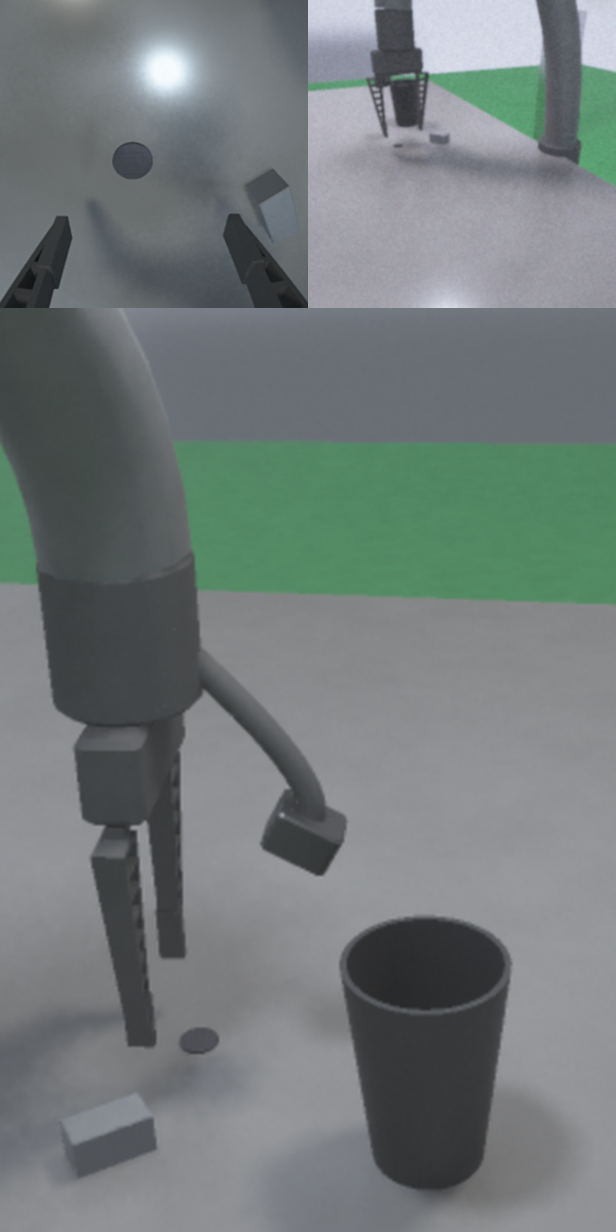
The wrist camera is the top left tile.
(1) The surface at (x=162, y=37) to the surface at (x=190, y=174), how far? Use a full sentence.
Solution: The surface at (x=162, y=37) and the surface at (x=190, y=174) sit about 7.4 centimetres from each other.
(2) What's the camera's distance to the surface at (x=137, y=24)? Use a full sentence.
Solution: Relative to the camera, the surface at (x=137, y=24) sits at a depth of 10.2 centimetres.
(3) Looking at this photo, what's the depth of the block at (x=273, y=205)? Use a full sentence.
Solution: Looking through the camera, the block at (x=273, y=205) is about 12.4 centimetres away.
(4) Please report the distance between the lens and the coin at (x=132, y=160). Use a full sentence.
Solution: In this image, the depth of the coin at (x=132, y=160) is roughly 12.8 centimetres.
(5) How far is the surface at (x=170, y=20) from me, looking through this camera? Use a full sentence.
Solution: The distance between the lens and the surface at (x=170, y=20) is 10.3 centimetres.
